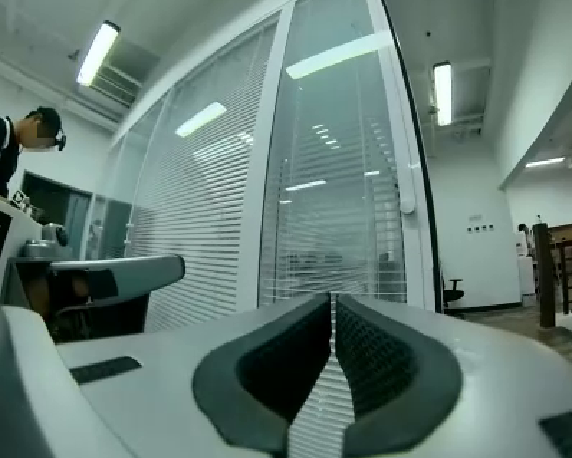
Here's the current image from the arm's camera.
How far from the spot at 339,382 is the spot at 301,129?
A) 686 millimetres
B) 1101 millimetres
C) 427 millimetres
A

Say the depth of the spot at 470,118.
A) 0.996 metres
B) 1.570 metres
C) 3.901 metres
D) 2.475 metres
D

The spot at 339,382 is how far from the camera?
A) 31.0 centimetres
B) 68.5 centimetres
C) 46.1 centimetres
C

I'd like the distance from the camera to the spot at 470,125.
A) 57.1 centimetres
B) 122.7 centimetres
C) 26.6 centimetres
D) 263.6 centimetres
D

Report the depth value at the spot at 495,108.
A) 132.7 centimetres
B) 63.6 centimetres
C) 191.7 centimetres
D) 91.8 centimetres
C

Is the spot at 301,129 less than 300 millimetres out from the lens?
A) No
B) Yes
A

